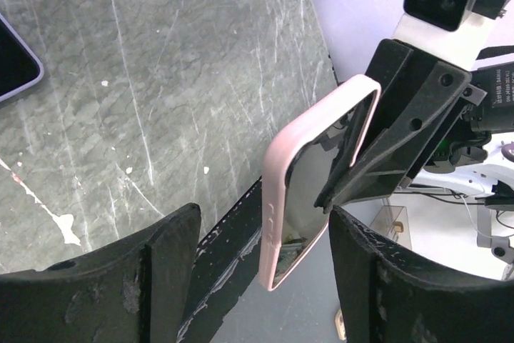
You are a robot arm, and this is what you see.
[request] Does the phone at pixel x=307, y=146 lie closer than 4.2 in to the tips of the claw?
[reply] Yes
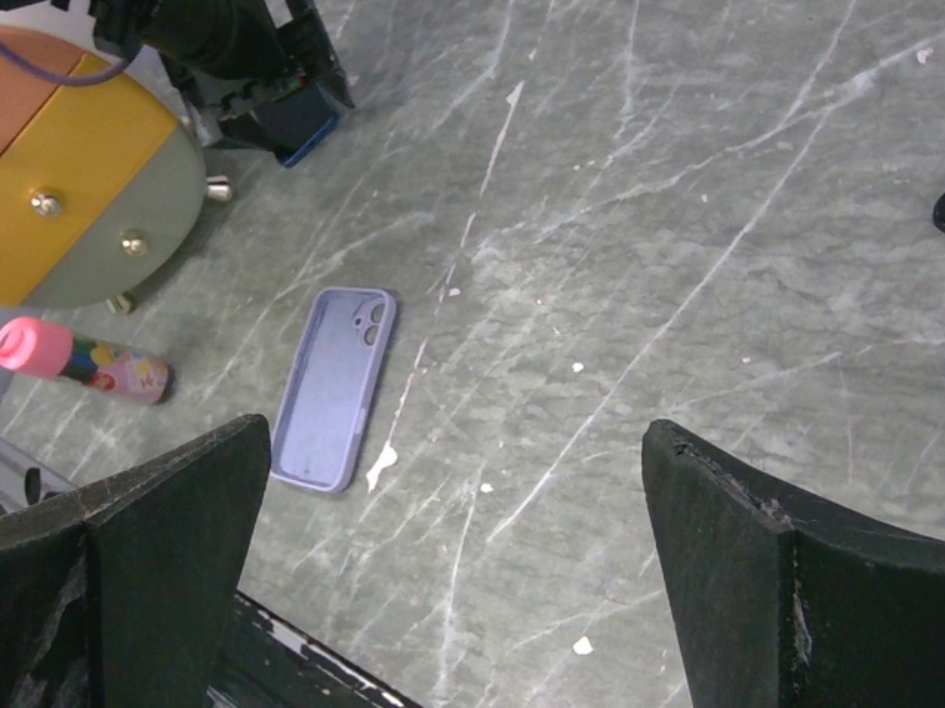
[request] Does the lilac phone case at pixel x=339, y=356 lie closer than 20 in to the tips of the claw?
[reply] Yes
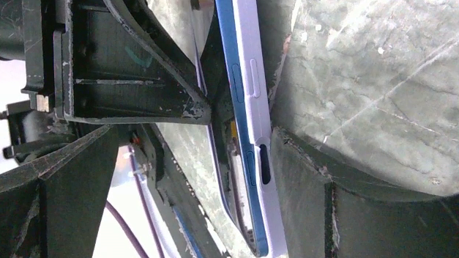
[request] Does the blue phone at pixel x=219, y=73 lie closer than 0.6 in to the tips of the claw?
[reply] No
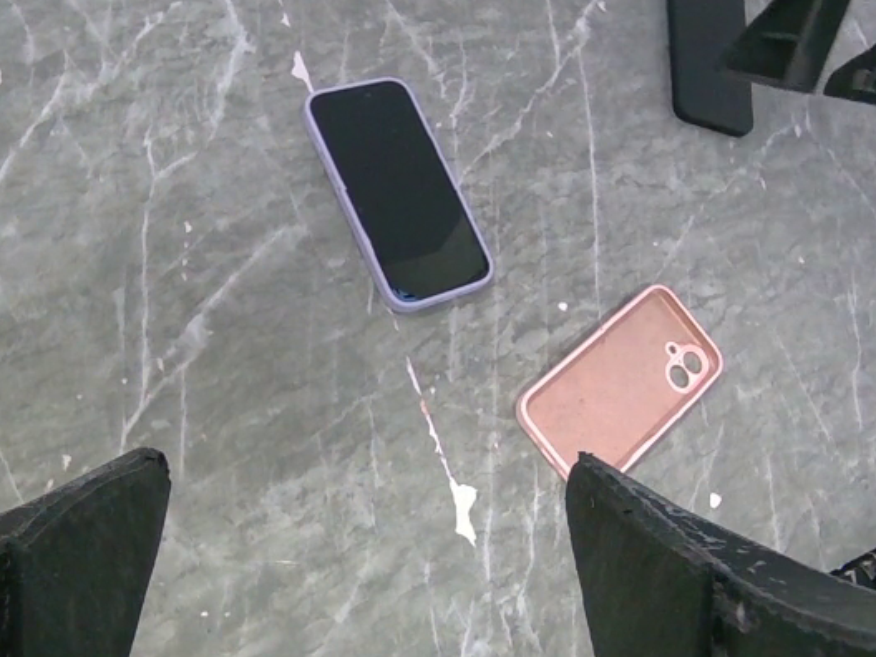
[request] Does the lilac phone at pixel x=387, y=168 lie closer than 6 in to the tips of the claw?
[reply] No
